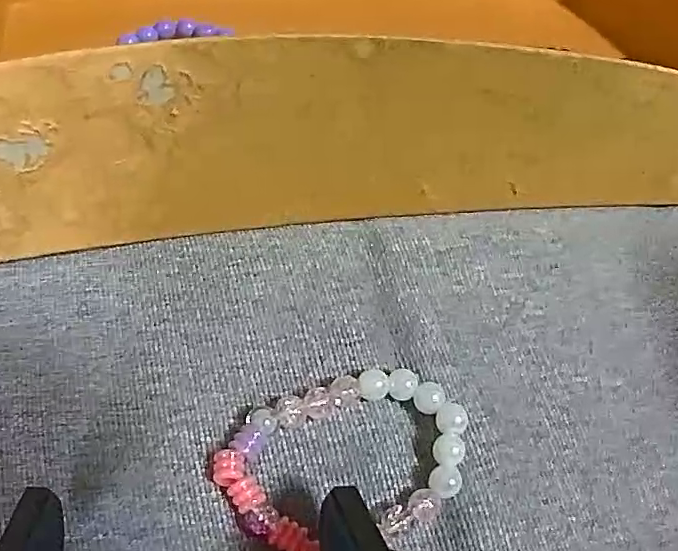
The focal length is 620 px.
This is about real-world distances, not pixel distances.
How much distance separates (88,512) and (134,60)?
0.100 metres

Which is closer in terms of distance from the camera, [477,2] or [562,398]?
[562,398]

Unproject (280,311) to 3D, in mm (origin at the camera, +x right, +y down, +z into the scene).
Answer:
(-15, 9, 159)

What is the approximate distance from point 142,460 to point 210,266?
0.191 ft

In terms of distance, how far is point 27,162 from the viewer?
131mm

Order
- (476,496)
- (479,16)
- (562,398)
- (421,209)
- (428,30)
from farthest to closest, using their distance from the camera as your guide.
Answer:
1. (479,16)
2. (428,30)
3. (421,209)
4. (562,398)
5. (476,496)

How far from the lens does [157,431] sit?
133 millimetres

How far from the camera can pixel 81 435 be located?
0.422ft

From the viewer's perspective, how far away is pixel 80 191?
14.4cm

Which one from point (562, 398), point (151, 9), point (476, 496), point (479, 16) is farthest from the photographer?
point (479, 16)

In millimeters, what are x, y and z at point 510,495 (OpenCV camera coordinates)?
(44, 51, 139)

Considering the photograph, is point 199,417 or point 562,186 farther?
point 562,186

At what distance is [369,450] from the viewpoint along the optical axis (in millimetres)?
140

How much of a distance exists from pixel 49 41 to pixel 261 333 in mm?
182

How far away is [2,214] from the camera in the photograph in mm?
140

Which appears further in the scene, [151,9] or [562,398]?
[151,9]

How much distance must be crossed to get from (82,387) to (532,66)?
0.146 meters

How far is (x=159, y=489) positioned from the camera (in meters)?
0.124

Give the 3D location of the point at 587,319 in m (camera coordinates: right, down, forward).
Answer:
(0.079, 0.012, 0.181)

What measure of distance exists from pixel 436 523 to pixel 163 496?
62 mm

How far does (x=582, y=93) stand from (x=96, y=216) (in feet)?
0.475

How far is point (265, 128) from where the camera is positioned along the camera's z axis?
14.9 cm

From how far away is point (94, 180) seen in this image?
14.3cm
